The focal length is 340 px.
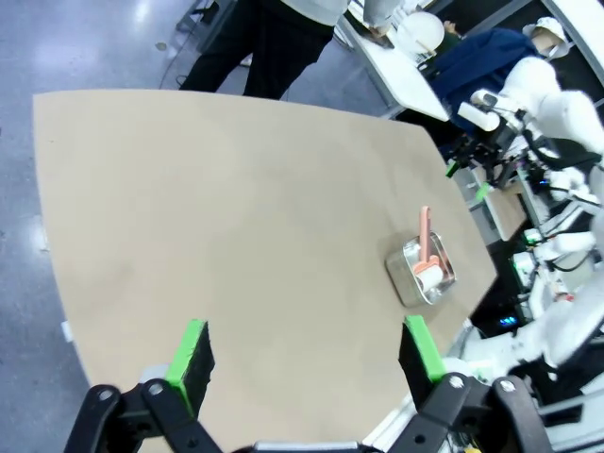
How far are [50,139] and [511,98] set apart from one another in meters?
0.772

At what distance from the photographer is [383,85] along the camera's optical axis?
47.10 inches

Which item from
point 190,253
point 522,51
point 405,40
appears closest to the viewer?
point 190,253

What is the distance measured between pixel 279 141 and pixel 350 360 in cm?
38.2

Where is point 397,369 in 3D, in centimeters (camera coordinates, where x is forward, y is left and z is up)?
(54.1, -16.7, -23.6)

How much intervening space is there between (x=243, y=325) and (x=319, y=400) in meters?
0.147

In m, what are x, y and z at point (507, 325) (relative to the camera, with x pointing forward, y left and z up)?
(2.399, -1.705, -0.768)

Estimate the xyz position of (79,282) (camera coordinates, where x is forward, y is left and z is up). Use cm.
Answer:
(29.3, 22.3, -5.1)

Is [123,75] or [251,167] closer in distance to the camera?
[251,167]

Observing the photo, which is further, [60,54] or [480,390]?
[60,54]

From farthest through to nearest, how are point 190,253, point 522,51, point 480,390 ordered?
1. point 522,51
2. point 190,253
3. point 480,390

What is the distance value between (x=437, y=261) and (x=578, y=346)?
550 millimetres

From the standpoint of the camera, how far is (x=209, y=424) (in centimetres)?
31.7

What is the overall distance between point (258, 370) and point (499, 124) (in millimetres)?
598

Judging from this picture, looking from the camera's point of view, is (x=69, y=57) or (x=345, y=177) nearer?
(x=345, y=177)

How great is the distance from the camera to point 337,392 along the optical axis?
0.441 m

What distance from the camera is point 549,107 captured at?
52.3cm

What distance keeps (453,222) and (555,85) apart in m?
0.529

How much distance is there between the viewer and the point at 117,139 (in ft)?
1.255

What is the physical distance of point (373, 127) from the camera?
34.04 inches

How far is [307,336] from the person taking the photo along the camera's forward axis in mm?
452

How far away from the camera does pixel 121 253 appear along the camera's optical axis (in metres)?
0.336

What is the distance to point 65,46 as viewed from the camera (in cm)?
120.2
